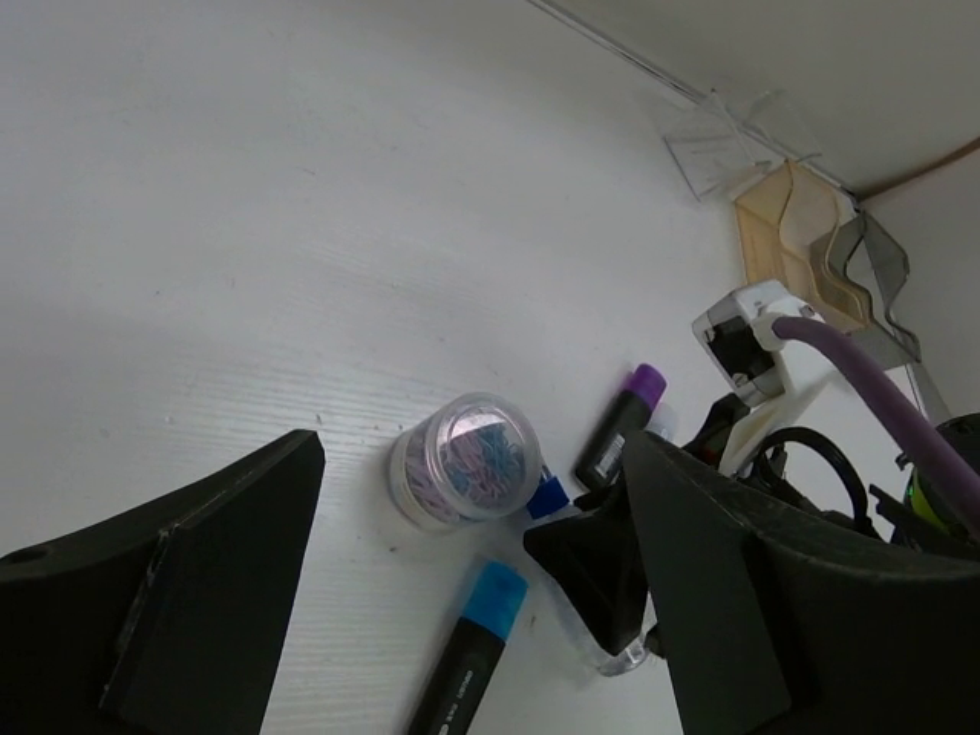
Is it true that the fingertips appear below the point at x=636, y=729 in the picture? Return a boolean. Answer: false
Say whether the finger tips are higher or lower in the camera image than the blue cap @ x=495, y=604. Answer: higher
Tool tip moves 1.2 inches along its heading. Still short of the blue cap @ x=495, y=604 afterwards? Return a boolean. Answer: false
